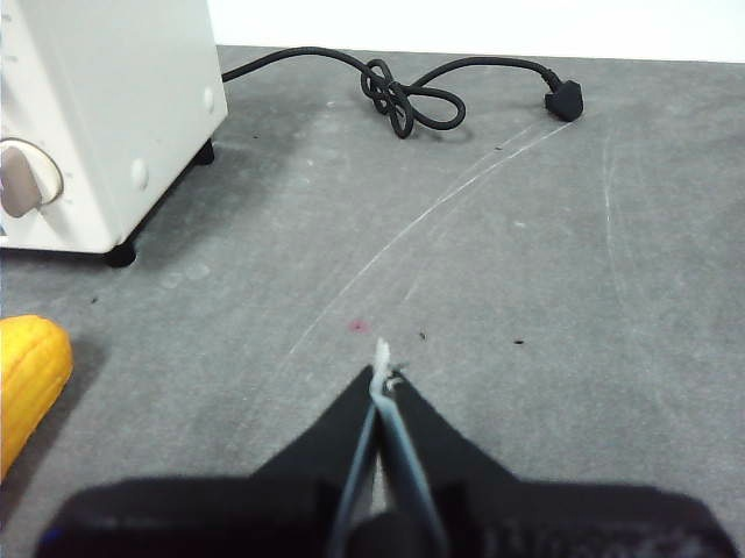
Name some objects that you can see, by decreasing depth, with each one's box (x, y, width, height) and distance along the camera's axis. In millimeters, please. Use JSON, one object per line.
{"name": "black power cord", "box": [222, 46, 361, 92], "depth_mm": 490}
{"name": "white toaster oven", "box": [0, 0, 227, 253], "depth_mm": 276}
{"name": "yellow corn cob", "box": [0, 315, 72, 164], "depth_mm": 236}

